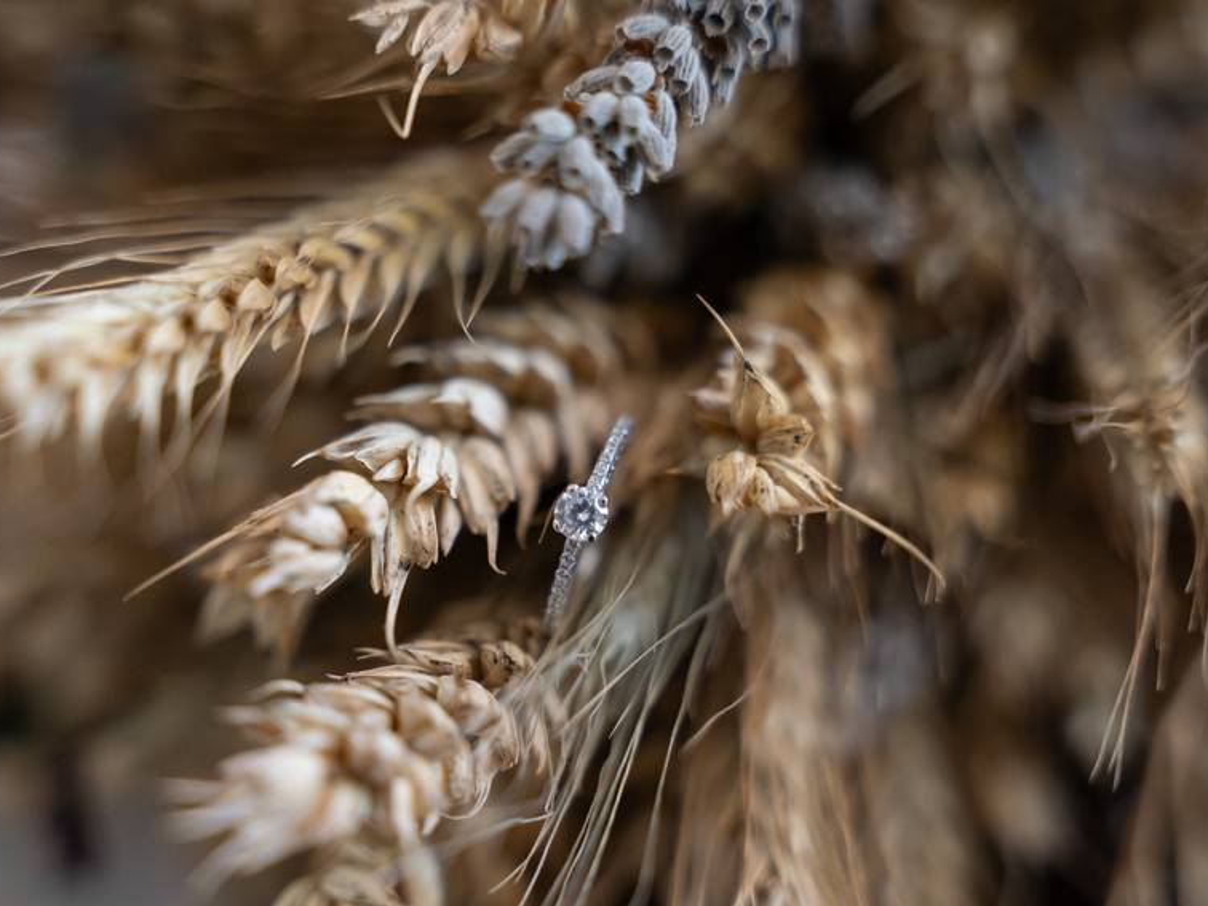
(1) Determine the length of the silver ring band. Tell me briefly.
Solution: Roughly 0.7 in.
(2) distance camera the silver ring band
Tell me briefly.
Solution: I'd say 4.4 in.
